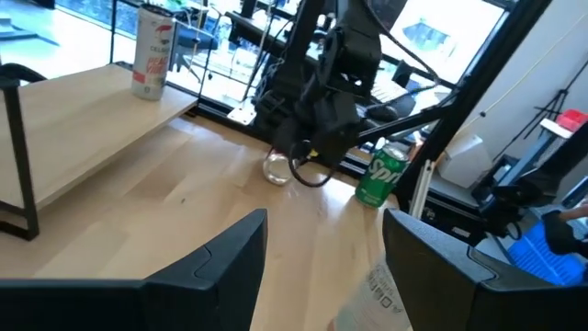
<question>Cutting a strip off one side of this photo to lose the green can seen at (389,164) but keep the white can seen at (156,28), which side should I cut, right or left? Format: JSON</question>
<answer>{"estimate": "right"}</answer>
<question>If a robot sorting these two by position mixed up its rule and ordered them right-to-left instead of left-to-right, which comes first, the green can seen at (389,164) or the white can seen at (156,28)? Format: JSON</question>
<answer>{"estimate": "the green can"}</answer>
